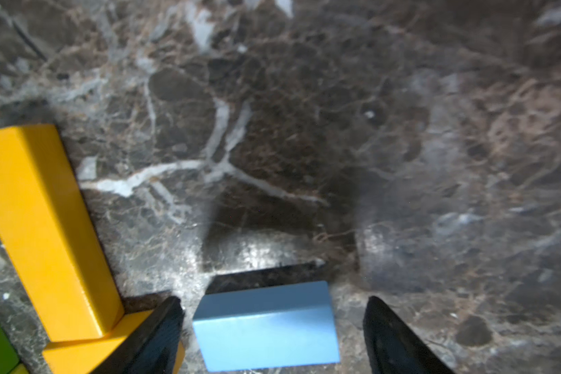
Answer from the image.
**Question:** Determine the lateral and vertical displacement of the end effector required to align it with the yellow-orange block @ (15, 161) in the end effector's frame.
**Answer:** 10 centimetres left, 5 centimetres up

